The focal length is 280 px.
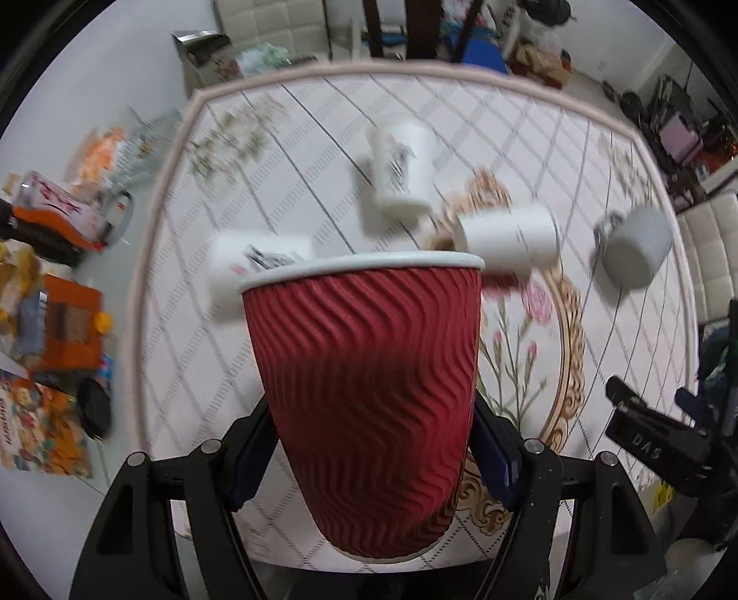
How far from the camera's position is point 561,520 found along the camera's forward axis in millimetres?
220

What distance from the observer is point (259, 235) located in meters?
0.216

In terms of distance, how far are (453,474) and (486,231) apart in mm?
192

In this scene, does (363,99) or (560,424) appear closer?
(560,424)

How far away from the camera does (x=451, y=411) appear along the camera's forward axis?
0.079m

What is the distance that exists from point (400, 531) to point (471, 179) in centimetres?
32.2

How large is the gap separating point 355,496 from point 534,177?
372 mm

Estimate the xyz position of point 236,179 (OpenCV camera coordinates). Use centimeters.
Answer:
(-16.2, -16.0, 28.6)

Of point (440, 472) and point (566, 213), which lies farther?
point (566, 213)

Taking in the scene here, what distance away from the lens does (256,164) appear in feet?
0.945

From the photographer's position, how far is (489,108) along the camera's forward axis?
30.1 cm

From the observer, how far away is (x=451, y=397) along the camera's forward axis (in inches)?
3.07

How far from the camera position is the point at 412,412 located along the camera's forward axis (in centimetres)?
7.2

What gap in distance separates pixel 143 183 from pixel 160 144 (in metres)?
0.070

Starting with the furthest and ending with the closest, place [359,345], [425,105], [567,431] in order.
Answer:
[425,105]
[567,431]
[359,345]

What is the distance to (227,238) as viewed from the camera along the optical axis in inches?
8.11

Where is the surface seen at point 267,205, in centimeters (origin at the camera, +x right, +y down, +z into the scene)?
(-11.2, -11.7, 27.9)

